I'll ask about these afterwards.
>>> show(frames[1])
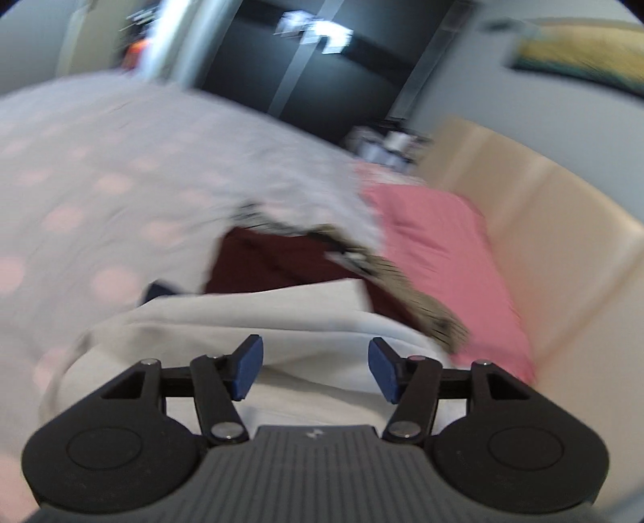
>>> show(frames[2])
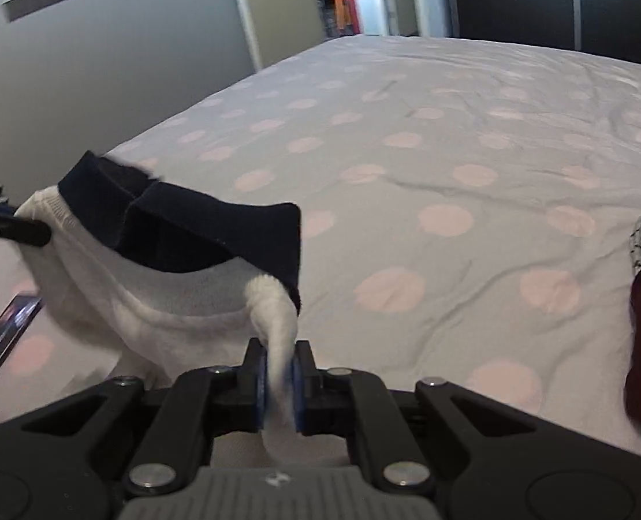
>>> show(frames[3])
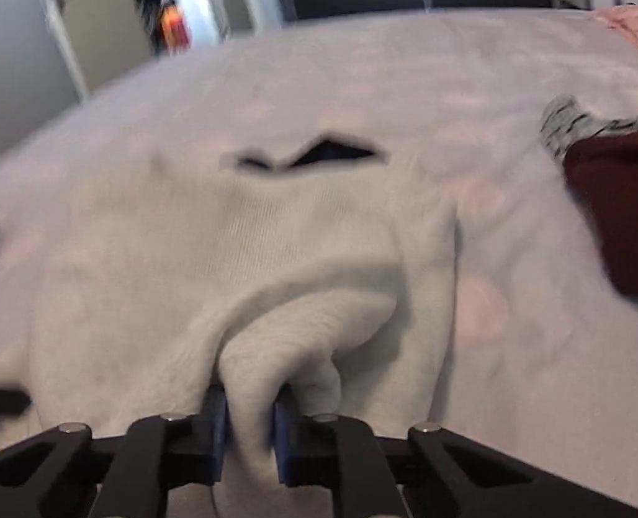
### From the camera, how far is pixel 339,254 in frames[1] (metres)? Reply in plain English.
The depth at pixel 339,254 in frames[1] is 0.472 m.

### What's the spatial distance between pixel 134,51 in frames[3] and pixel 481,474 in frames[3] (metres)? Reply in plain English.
Measured in 3D, the distance from pixel 134,51 in frames[3] to pixel 481,474 in frames[3] is 2.697 m.

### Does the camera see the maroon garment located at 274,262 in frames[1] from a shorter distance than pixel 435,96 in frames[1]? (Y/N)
Y.

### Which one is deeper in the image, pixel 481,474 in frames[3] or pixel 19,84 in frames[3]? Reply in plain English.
As for pixel 19,84 in frames[3] and pixel 481,474 in frames[3], the farther away is pixel 19,84 in frames[3].

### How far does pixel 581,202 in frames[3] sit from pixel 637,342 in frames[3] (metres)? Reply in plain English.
The actual distance between pixel 637,342 in frames[3] and pixel 581,202 in frames[3] is close to 0.155 m.

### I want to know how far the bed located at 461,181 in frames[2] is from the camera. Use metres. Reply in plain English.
The z-distance from the camera to the bed located at 461,181 in frames[2] is 0.604 m.

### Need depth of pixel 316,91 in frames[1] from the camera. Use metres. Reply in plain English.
Along the camera's viewing axis, pixel 316,91 in frames[1] is 2.023 m out.

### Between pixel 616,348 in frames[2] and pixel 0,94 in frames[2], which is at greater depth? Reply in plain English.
Looking at pixel 616,348 in frames[2] and pixel 0,94 in frames[2], the one further back is pixel 0,94 in frames[2].

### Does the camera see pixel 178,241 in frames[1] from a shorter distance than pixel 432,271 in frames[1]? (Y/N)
Y.

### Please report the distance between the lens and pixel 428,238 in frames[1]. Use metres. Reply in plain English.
Looking through the camera, pixel 428,238 in frames[1] is about 0.733 m away.

